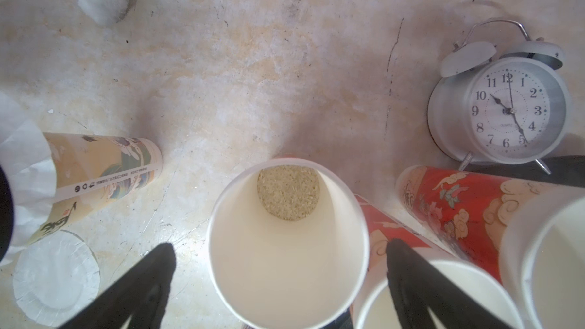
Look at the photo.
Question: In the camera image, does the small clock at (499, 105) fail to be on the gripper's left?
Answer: Yes.

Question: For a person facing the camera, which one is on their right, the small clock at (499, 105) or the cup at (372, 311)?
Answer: The cup.

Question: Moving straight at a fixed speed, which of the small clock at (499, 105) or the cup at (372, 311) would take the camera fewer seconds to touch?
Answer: The cup.

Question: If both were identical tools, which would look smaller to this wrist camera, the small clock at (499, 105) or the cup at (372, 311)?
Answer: The small clock.

